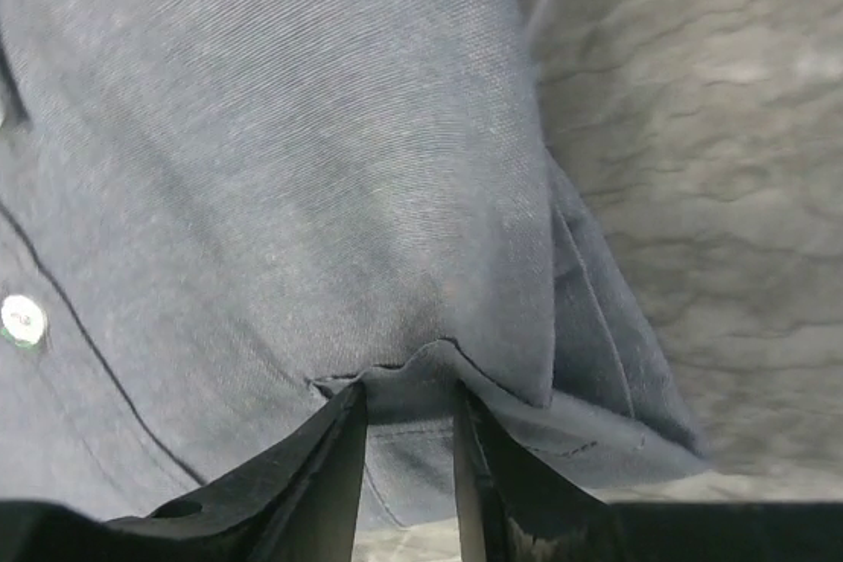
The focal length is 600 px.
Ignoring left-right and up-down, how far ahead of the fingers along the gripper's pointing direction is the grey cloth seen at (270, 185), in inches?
1.2 inches or so.
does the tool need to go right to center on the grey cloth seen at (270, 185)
No
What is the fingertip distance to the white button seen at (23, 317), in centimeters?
Distance is 13.3 centimeters.
